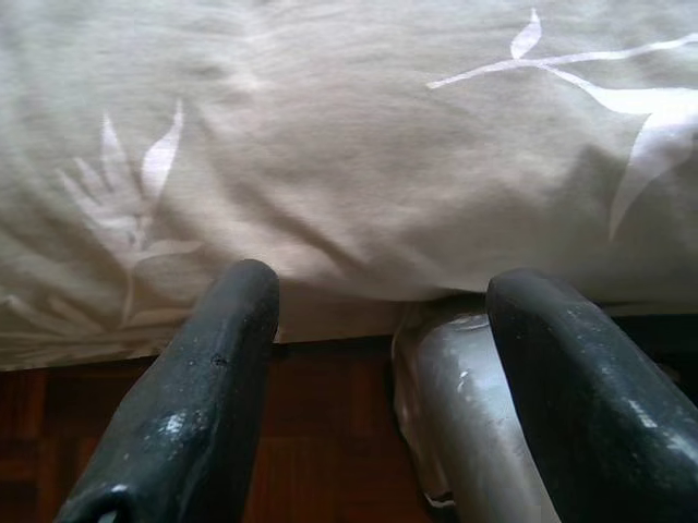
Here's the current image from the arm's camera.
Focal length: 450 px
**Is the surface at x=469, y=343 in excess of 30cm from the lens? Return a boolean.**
false

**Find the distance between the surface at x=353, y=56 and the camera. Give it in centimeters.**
It's about 15.9cm away.

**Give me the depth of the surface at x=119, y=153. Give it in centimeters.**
It's about 16.4cm away.

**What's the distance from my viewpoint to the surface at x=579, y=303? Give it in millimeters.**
76mm, roughly.

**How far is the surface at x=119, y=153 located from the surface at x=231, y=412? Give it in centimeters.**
Around 13.7cm, point to point.

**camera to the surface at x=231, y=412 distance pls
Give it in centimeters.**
Roughly 6.2cm.

